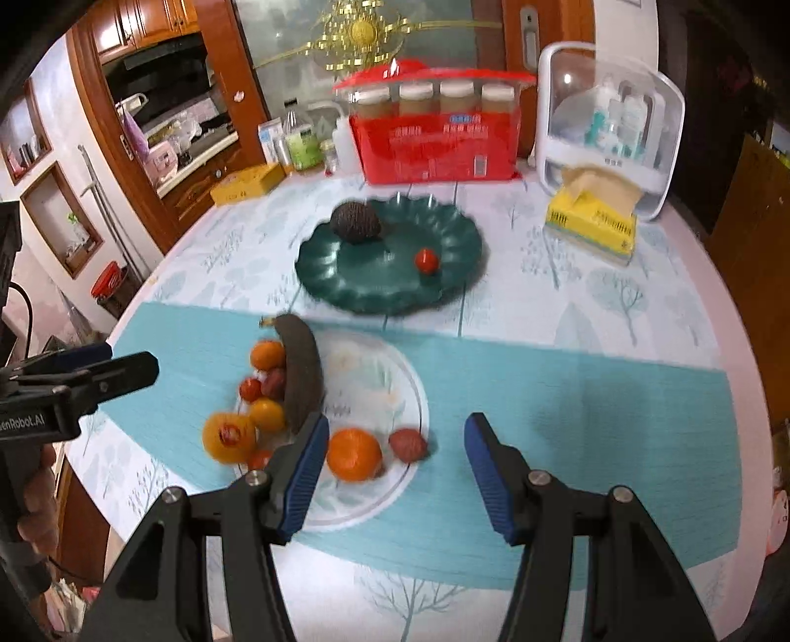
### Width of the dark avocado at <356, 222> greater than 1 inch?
Yes.

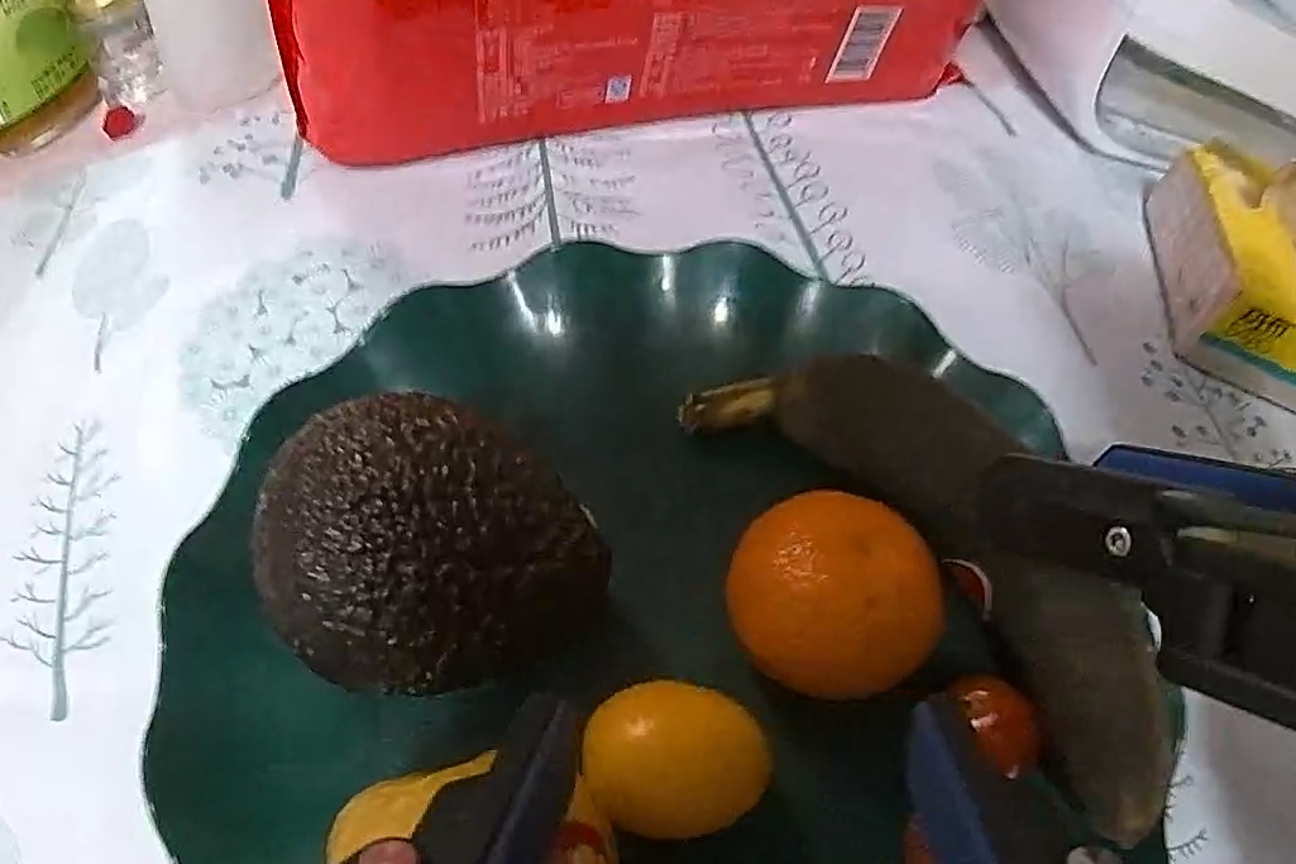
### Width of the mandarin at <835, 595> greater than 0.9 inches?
Yes.

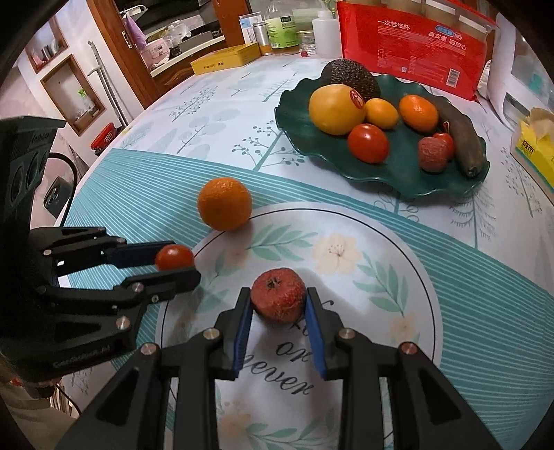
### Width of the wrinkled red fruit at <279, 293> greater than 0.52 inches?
Yes.

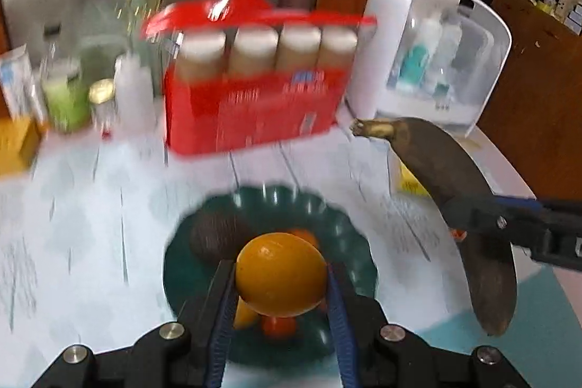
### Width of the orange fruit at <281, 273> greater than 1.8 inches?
No.

